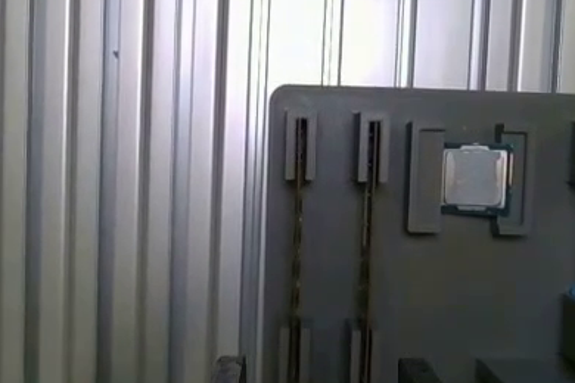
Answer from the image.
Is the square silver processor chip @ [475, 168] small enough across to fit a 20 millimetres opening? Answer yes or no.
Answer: no
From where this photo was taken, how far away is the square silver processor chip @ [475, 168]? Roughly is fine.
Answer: Around 12 inches.
